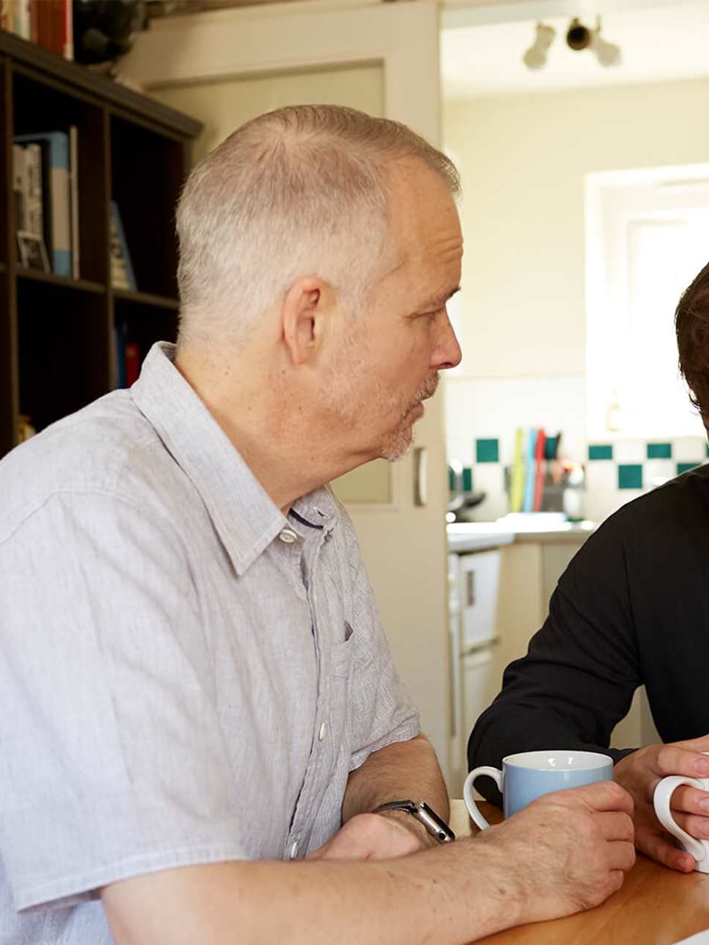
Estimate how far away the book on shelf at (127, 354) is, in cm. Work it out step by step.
Opposite edges: (125, 321), (126, 387)
True size ≈ 17.3 cm
Size in the image = √((126 - 125)² + (387 - 321)²) = 66 px
Focal length ≈ 1280 px
Distance = focal length · true size / size in the image = 1280 · 17.3 / 66 = 335.5 cm
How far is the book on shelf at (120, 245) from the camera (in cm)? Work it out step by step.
Opposite edges: (113, 201), (125, 290)
True size ≈ 23.3 cm
Size in the image = √((125 - 113)² + (290 - 201)²) = 90 px
Distance = focal length · true size / size in the image = 1280 · 23.3 / 90 = 331.4 cm
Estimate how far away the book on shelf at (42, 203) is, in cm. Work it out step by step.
Opposite edges: (53, 130), (55, 275)
True size ≈ 34.0 cm
Size in the image = √((55 - 53)² + (275 - 130)²) = 145 px
Distance = focal length · true size / size in the image = 1280 · 34.0 / 145 = 300.1 cm
